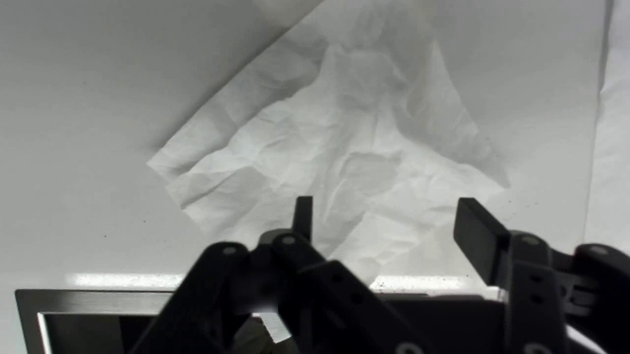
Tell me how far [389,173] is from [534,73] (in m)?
0.10

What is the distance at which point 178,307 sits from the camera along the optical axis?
90 millimetres

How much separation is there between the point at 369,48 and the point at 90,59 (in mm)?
169

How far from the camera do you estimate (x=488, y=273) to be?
135mm

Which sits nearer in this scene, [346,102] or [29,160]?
[346,102]

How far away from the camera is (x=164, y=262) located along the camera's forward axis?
0.24 metres

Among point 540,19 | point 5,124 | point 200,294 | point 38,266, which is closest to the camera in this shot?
point 200,294

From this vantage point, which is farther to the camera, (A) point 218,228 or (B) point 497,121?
(A) point 218,228

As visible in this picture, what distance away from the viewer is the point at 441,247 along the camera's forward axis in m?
0.22

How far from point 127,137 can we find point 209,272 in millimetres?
163

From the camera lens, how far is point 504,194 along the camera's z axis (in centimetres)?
21.3

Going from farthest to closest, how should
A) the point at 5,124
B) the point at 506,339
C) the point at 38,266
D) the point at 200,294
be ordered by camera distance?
the point at 38,266
the point at 5,124
the point at 200,294
the point at 506,339

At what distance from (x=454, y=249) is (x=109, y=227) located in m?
0.23

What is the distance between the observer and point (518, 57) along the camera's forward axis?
198 mm

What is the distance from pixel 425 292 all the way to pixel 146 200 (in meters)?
0.19

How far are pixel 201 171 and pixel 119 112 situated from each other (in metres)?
0.06

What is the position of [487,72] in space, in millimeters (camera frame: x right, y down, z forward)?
(95, -59, 201)

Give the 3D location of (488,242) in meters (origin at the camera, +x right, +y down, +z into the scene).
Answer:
(0.063, 0.024, 0.133)

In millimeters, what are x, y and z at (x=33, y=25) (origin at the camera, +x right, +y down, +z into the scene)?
(-172, -93, 219)

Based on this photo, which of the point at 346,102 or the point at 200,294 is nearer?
the point at 200,294

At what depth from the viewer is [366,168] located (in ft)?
0.71

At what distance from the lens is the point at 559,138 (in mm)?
204

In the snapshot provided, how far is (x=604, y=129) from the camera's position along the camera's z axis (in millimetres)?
201
